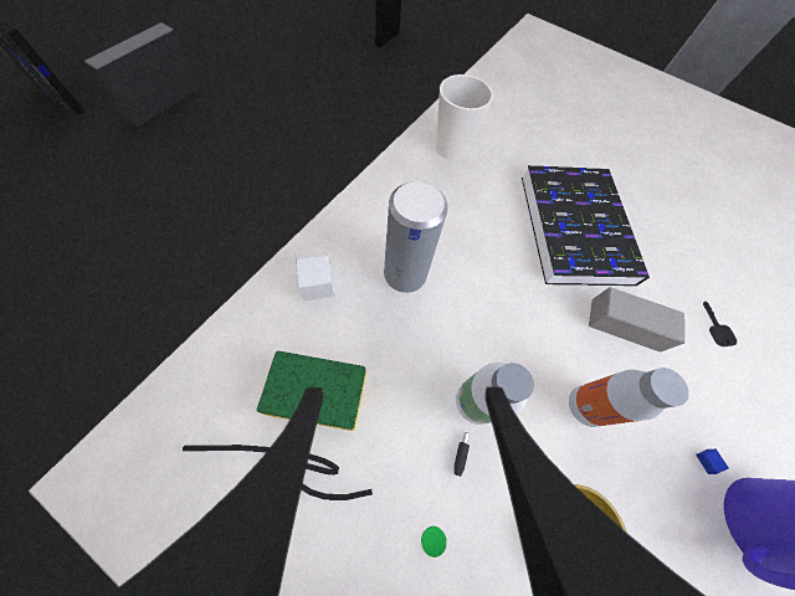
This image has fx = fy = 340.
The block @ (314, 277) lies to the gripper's left.
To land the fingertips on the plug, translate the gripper 2.3 in right, 8.0 in down and 4.9 in forward.
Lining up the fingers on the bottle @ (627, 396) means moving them 7.5 in right and 4.9 in down.
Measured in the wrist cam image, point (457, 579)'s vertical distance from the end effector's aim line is 10.6 in down.
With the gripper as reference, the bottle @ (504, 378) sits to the right.
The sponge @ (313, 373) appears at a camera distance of 13.3 in.
